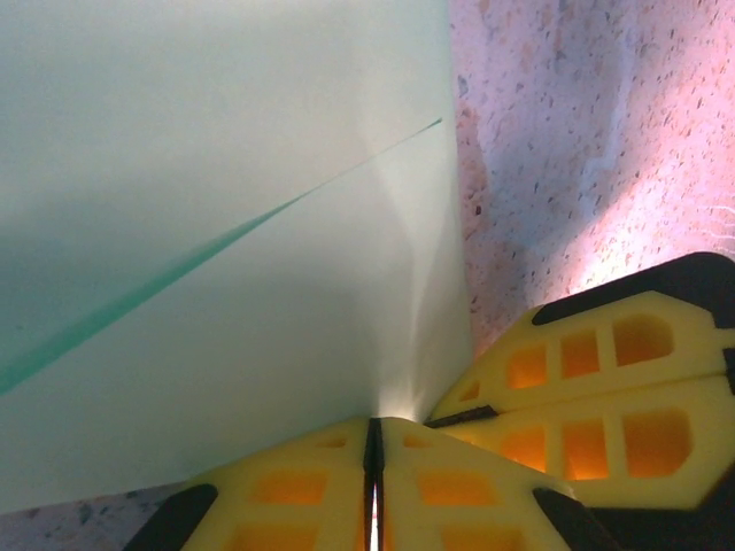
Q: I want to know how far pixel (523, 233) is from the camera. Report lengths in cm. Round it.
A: approx. 11cm
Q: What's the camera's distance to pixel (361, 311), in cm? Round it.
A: approx. 8cm
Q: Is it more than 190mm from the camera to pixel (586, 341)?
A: no
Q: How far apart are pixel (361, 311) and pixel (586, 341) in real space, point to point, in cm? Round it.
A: approx. 5cm
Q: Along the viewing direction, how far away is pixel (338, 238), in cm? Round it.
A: approx. 7cm
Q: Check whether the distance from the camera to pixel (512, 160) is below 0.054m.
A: no
